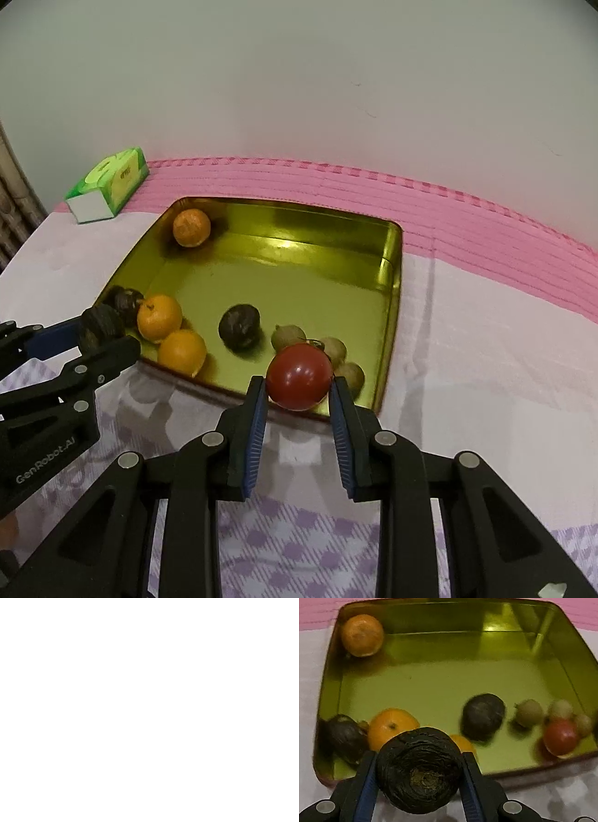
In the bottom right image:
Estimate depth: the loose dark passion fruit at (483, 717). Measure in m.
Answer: 0.195 meters.
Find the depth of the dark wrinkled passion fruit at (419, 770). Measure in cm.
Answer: 10.5 centimeters.
